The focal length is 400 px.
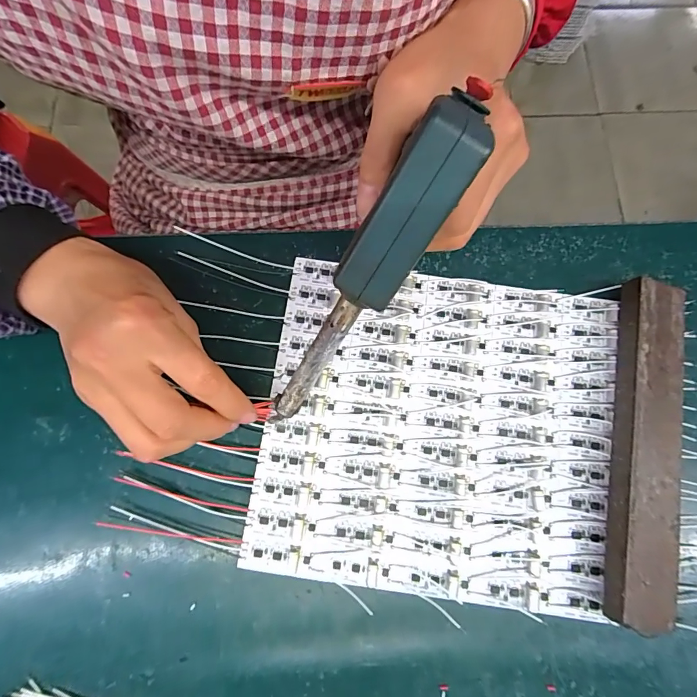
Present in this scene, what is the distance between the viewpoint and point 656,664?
0.717 feet

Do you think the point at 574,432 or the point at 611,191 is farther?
the point at 611,191

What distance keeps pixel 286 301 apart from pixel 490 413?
15.3cm

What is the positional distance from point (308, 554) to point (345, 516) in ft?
0.097

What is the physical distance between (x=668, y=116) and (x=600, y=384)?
1.400 meters

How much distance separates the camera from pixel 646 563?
210 millimetres

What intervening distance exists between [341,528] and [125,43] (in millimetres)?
262

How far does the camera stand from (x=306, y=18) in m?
0.178

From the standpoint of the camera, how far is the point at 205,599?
22.8cm

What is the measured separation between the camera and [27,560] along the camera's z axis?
0.761 feet

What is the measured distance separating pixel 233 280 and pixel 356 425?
12.8 cm

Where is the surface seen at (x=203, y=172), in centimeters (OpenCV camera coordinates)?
(-11.6, -14.1, 32.0)

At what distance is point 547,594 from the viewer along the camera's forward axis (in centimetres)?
22.6

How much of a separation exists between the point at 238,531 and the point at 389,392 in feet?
0.404

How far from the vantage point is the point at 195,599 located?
228 millimetres

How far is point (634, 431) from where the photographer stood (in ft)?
0.754

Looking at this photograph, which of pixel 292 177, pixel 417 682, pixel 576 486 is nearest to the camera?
pixel 417 682

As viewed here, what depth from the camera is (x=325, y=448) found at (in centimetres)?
24.7

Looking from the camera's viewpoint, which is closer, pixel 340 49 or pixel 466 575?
pixel 340 49

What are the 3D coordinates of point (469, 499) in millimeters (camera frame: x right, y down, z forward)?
(74, 91, 238)

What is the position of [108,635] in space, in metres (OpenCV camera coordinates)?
(-0.135, 0.162, 0.224)

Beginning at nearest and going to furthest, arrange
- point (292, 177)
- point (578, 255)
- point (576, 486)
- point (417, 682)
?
point (417, 682) → point (576, 486) → point (578, 255) → point (292, 177)
